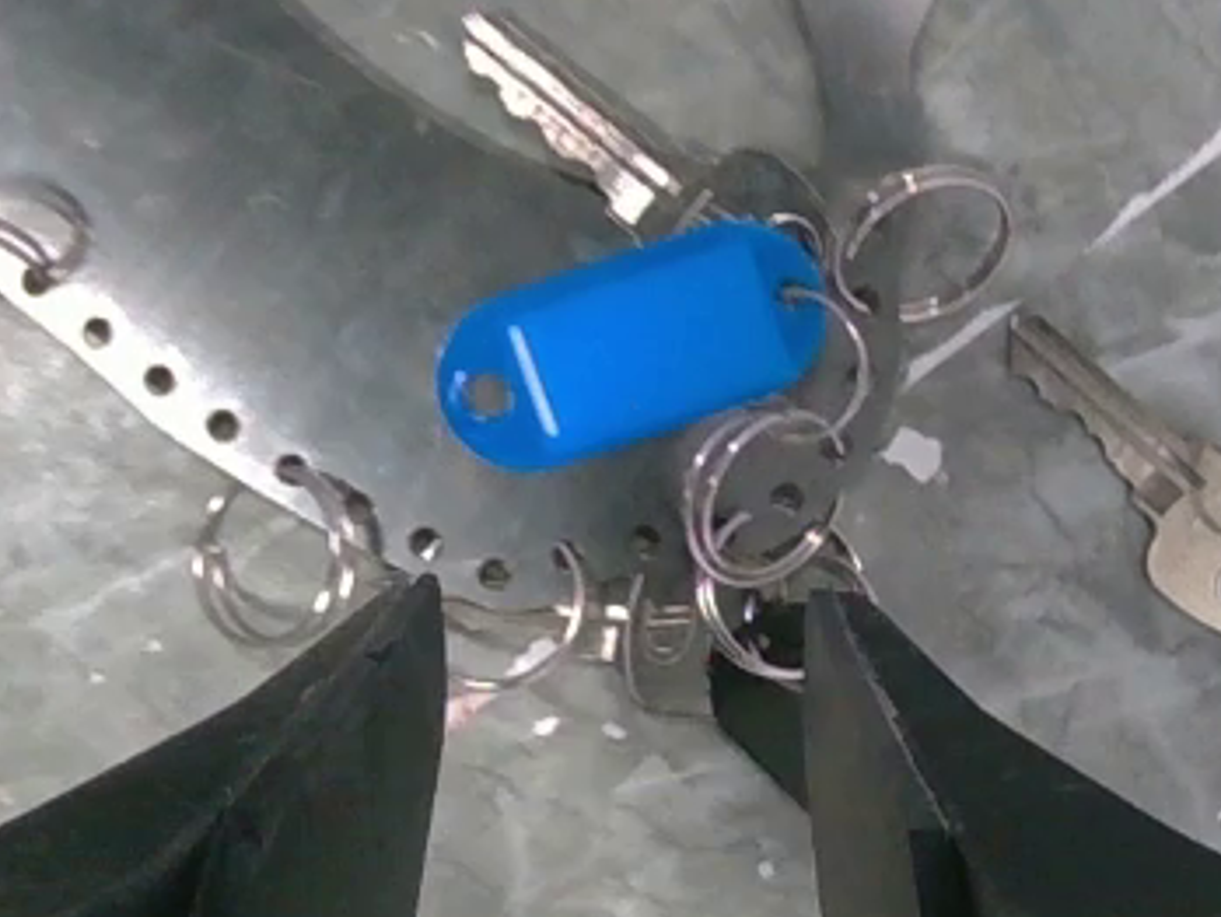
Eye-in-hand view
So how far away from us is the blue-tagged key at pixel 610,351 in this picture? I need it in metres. 0.182 m.
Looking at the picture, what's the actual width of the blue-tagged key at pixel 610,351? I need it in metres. 0.022 m.
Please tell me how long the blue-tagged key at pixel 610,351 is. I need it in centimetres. 4.9 cm.
